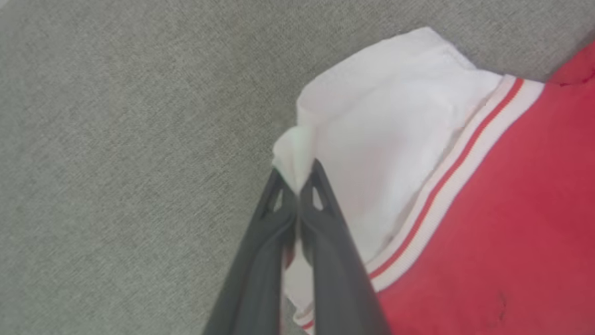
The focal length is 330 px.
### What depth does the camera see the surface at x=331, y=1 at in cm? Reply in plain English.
Maybe 15.5 cm.

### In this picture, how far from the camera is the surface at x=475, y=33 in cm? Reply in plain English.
About 15.2 cm from the camera.

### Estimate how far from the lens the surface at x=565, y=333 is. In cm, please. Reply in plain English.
17.5 cm.

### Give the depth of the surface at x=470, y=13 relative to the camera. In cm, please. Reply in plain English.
Maybe 15.1 cm.

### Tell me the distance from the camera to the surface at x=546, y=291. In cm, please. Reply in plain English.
The depth is 17.0 cm.

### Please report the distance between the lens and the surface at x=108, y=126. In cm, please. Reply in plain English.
Close to 17.2 cm.

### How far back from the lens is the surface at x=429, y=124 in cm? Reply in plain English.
15.6 cm from the camera.

